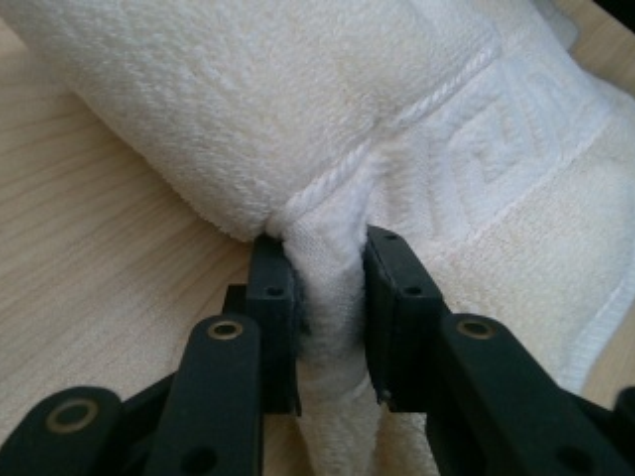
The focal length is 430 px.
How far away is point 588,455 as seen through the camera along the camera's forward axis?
49mm

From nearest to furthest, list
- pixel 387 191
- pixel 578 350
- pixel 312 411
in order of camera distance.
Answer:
pixel 312 411 → pixel 387 191 → pixel 578 350

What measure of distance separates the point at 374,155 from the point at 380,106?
0.012 meters

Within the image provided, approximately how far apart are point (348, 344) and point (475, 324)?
0.090ft

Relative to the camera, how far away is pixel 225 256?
0.417 feet

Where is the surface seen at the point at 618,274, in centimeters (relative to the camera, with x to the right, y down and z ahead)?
(10.7, 1.3, 16.2)

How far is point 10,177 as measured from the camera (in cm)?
11.3

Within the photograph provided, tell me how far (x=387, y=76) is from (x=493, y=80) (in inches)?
2.48

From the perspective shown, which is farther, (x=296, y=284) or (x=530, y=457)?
(x=296, y=284)

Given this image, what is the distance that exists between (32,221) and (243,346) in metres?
0.083

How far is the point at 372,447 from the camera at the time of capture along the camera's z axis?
0.302 feet

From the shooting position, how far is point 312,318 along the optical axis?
0.295ft

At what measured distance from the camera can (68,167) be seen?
0.121 meters

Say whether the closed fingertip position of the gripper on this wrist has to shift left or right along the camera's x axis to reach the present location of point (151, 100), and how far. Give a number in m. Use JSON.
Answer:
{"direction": "left", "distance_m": 0.032}

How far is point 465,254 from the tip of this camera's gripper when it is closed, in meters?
0.040

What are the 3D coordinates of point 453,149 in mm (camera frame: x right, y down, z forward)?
(39, -25, 127)

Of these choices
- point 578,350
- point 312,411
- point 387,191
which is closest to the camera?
point 312,411

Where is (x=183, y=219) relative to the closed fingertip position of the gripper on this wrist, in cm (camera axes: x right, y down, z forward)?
(-4.1, -1.2, 1.5)

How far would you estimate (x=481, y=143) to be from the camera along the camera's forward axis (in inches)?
5.40

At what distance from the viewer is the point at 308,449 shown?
0.294ft

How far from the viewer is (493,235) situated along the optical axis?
0.424 feet

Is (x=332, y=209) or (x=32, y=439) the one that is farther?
(x=332, y=209)

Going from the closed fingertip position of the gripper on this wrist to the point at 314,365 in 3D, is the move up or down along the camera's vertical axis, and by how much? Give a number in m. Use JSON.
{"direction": "down", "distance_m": 0.020}

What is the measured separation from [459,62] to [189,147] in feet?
0.301

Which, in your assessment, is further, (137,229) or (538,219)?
(538,219)

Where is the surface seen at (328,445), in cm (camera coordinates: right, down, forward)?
(0.2, 4.2, 8.8)

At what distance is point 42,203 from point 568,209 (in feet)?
0.549
